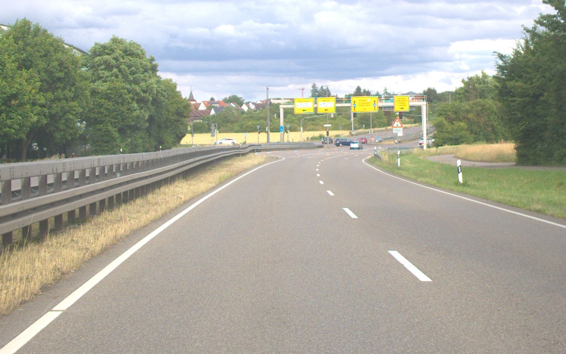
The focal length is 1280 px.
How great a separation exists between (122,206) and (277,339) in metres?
17.4

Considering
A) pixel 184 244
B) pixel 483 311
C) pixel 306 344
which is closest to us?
pixel 306 344

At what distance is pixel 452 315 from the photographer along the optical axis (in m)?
11.3

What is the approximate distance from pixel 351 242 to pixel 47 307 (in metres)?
8.25

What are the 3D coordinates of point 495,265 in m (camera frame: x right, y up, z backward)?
(2.64, -1.09, -15.91)

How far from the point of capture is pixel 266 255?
17130 mm

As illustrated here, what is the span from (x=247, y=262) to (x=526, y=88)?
52113mm

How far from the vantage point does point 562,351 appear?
9.38 meters

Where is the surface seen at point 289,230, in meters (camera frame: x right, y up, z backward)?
(0.11, -0.90, -21.99)

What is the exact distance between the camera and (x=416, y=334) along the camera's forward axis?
1019 centimetres

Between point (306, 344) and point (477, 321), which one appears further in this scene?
point (477, 321)

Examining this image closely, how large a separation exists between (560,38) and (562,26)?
144 centimetres

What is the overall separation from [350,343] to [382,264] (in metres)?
6.21

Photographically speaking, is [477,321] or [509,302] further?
[509,302]

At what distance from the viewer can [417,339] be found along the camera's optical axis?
32.8 feet

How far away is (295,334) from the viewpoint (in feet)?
33.4

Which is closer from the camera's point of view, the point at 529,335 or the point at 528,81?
the point at 529,335

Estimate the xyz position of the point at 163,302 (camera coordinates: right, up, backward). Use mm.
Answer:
(-1141, -1183, -12209)

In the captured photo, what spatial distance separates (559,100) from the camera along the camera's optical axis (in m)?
65.4

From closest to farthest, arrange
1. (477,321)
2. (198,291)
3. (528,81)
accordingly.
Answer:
(477,321) < (198,291) < (528,81)

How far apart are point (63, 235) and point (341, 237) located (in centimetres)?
431

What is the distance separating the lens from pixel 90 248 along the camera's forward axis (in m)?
16.7

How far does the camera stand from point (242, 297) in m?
12.4
